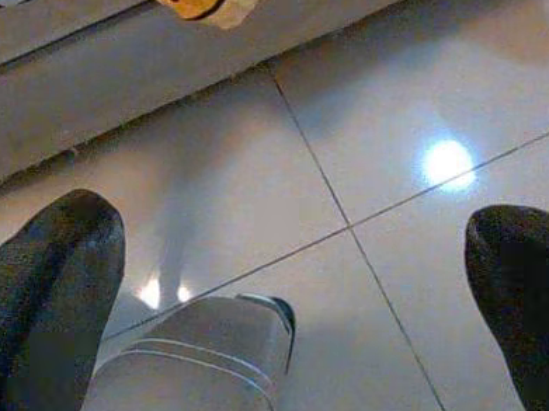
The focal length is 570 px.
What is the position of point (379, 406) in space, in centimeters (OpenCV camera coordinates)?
(12.1, 22.9, 67.0)

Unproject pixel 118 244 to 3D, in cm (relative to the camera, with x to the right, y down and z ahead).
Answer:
(-2.8, 0.7, 10.1)

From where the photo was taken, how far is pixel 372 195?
72.2 centimetres

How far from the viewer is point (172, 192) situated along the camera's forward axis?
0.722m

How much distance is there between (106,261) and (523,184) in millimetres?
718

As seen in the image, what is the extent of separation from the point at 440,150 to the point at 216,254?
1.028 feet

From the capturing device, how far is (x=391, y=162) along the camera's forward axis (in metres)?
0.728

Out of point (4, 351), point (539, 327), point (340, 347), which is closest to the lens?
point (4, 351)

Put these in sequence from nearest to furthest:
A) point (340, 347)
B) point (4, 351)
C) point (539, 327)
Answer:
point (4, 351), point (539, 327), point (340, 347)

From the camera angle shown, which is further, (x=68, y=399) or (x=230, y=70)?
(x=230, y=70)

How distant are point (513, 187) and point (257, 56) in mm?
363

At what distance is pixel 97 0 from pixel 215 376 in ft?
1.273

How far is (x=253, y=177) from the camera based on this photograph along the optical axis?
726 millimetres

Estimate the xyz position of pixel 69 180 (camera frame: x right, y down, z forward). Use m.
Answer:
(-0.264, -0.033, 0.722)

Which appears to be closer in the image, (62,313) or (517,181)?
(62,313)

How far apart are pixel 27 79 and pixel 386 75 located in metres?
0.444

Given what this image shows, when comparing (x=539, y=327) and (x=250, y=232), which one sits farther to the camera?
(x=250, y=232)

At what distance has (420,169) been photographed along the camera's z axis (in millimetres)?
727

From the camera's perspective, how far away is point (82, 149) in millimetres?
729

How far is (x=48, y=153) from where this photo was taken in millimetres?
723

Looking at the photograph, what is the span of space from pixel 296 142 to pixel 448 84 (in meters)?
0.215

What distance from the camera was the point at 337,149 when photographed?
2.396 feet

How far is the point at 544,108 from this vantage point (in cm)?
74.4
